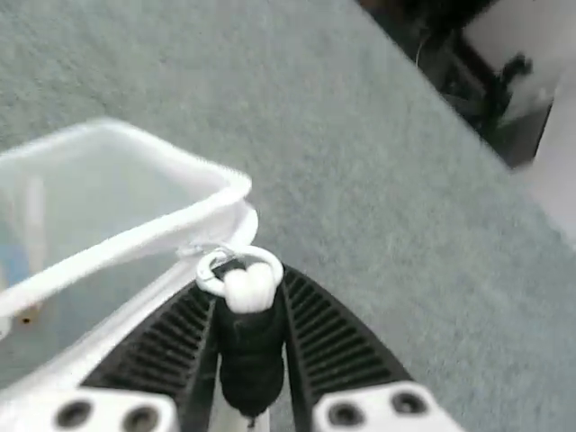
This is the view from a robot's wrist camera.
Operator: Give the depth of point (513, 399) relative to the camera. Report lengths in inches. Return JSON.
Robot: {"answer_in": 16.0}
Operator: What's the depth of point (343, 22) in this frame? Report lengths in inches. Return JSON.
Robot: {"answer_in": 17.8}
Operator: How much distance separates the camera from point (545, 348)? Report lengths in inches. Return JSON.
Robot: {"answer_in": 17.5}
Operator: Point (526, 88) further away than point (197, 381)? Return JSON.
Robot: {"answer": true}
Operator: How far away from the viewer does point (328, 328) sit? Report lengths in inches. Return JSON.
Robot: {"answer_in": 3.8}
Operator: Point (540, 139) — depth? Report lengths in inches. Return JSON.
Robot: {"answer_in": 44.5}
